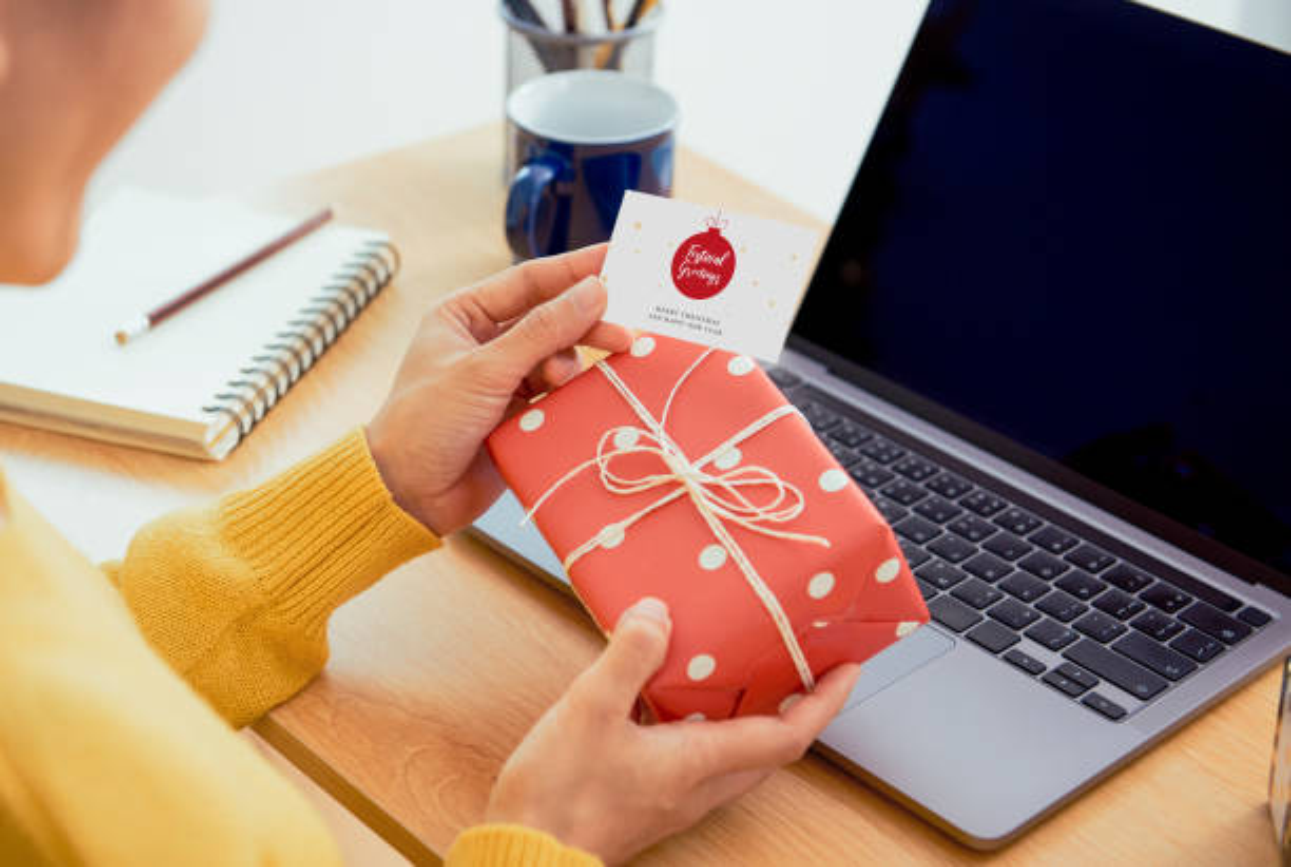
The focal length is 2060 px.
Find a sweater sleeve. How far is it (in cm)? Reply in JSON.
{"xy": [264, 574], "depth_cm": 87.2}
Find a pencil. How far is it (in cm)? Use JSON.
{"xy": [218, 279], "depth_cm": 106.1}
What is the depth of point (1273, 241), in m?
0.89
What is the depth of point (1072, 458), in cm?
94.7
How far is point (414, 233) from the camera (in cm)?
117.2
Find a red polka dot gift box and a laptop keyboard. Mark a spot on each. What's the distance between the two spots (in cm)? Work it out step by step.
Red polka dot gift box: pixel (711, 526), depth ~ 79.4 cm
Laptop keyboard: pixel (1030, 576), depth ~ 89.4 cm
Offset across the image ~ 14.4 cm
Depth offset = 89.4 - 79.4 = 10.0 cm
Distance = sqrt(offset across the image**2 + depth offset**2) = sqrt(14.4**2 + 10.0**2) = 17.5 cm
